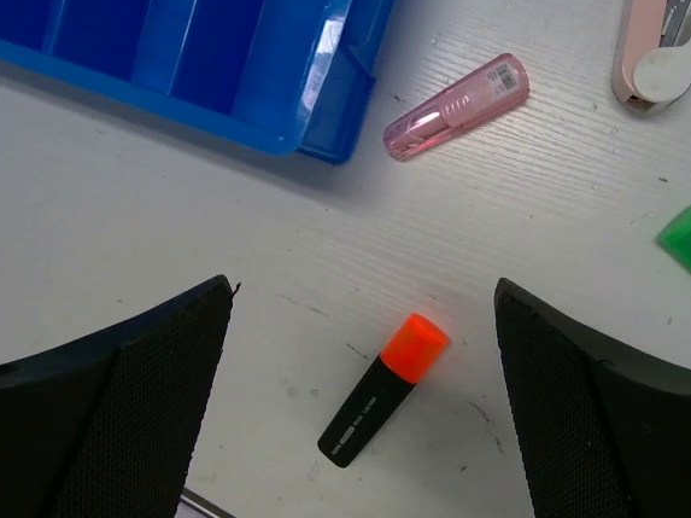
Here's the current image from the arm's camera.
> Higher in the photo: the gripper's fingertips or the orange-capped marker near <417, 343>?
The gripper's fingertips
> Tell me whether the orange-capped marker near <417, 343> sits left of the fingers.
Nope
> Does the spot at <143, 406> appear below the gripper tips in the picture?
Yep
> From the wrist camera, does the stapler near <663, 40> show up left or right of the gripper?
right
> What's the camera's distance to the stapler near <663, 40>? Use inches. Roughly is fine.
9
